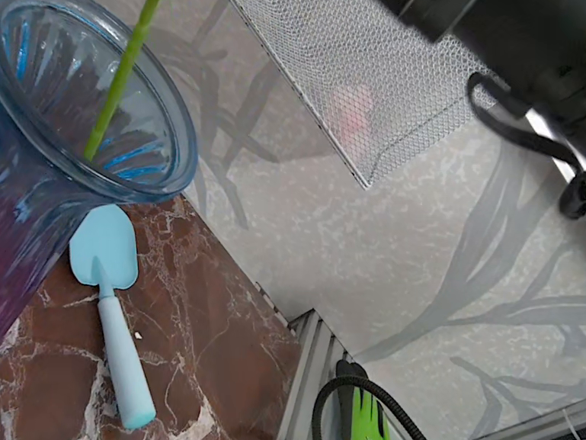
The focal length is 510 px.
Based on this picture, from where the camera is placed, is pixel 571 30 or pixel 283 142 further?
pixel 283 142

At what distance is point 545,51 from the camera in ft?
0.52

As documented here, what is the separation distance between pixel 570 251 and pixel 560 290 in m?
0.05

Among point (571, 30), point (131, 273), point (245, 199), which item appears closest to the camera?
point (571, 30)

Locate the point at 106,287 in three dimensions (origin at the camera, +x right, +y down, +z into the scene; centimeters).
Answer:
(-16.2, 5.5, 43.3)

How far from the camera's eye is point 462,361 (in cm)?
71.7

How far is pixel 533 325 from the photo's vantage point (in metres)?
0.67

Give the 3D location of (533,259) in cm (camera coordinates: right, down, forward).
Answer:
(29.0, 4.6, 64.0)

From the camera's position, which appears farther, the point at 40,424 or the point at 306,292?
the point at 306,292

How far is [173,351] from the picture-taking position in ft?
1.57

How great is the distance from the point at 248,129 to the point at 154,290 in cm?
24.6

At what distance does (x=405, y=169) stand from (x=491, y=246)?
0.14 m

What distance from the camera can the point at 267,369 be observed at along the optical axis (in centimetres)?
58.2

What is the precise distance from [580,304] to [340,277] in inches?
11.58

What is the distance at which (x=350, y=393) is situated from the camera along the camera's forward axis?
64.0 cm

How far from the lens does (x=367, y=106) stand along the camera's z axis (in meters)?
0.51

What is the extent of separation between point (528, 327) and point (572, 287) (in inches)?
2.83

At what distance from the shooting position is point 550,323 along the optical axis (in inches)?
26.30

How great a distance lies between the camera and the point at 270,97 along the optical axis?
0.63 meters

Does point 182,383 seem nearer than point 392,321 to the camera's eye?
Yes

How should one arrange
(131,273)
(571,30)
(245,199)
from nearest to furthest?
(571,30) < (131,273) < (245,199)

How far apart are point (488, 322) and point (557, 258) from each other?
11.6cm

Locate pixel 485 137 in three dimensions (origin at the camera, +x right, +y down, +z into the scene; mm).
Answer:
(217, -87, 598)
